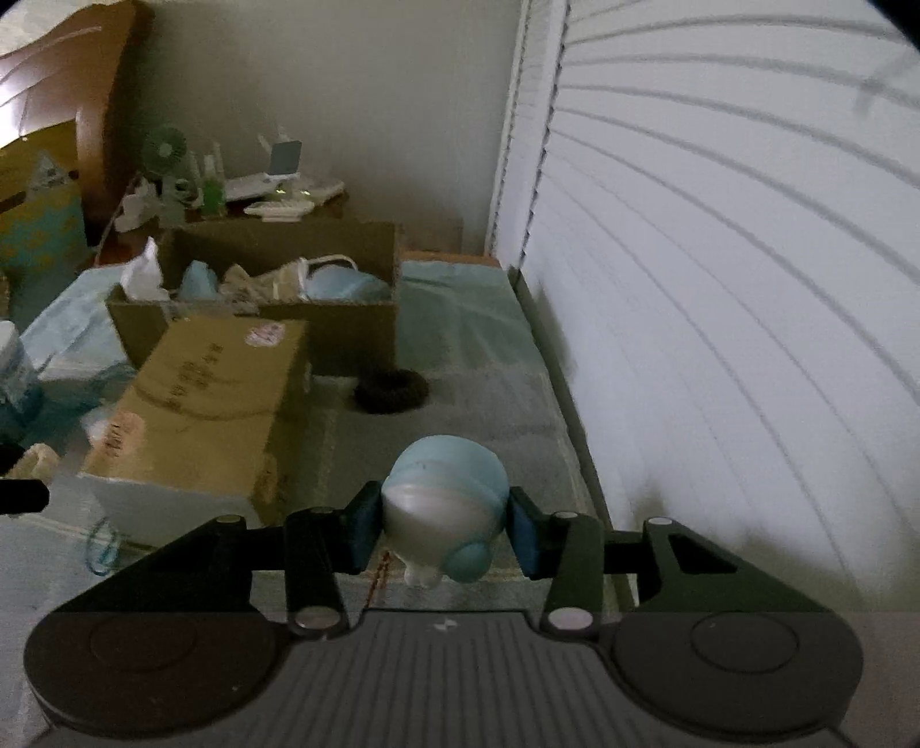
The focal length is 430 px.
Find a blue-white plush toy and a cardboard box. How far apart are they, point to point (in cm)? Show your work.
Blue-white plush toy: at (445, 489), depth: about 12.3 cm
Cardboard box: at (352, 339), depth: about 27.3 cm
Gap in the image plane: about 8.8 cm
Depth gap = 27.3 - 12.3 = 15.0 cm
Distance = sqrt(gap in the image plane^2 + depth gap^2) = sqrt(8.8^2 + 15.0^2) = 17.4 cm
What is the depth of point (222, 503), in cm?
15.1
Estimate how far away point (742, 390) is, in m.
0.137
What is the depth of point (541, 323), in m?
0.403
